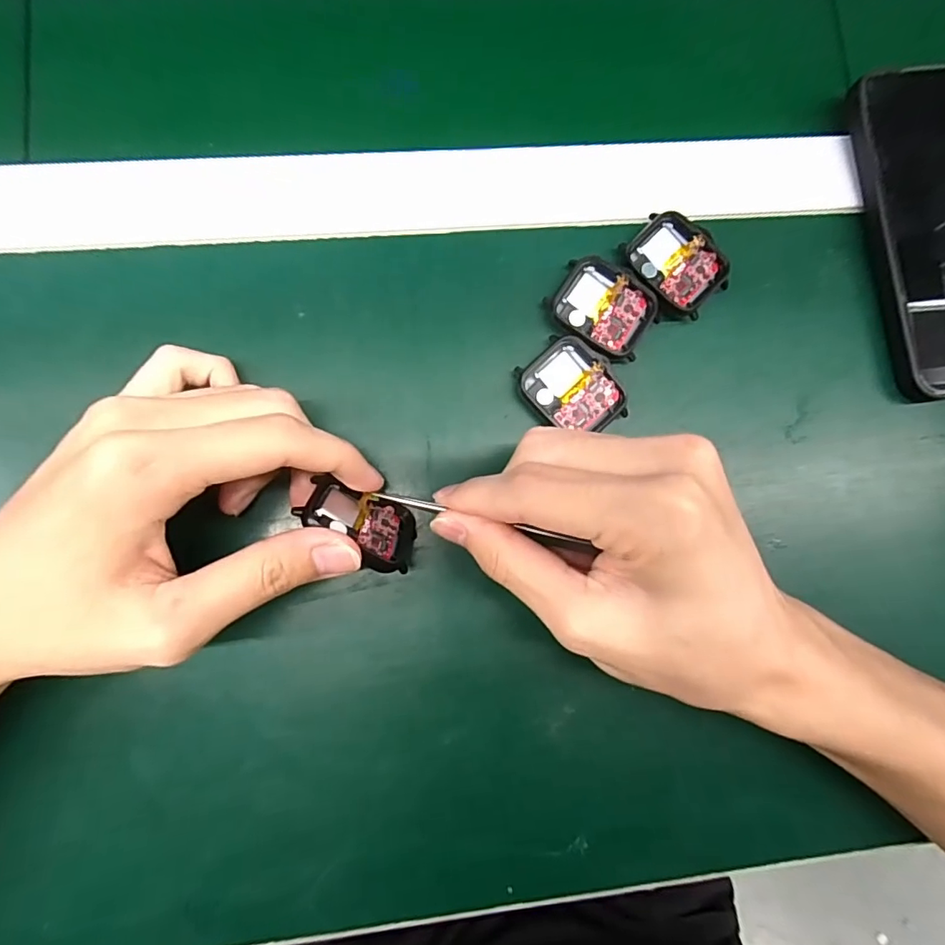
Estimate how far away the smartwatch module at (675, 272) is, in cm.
24.4
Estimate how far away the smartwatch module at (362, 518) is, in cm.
21.0
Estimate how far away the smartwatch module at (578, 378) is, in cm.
23.5
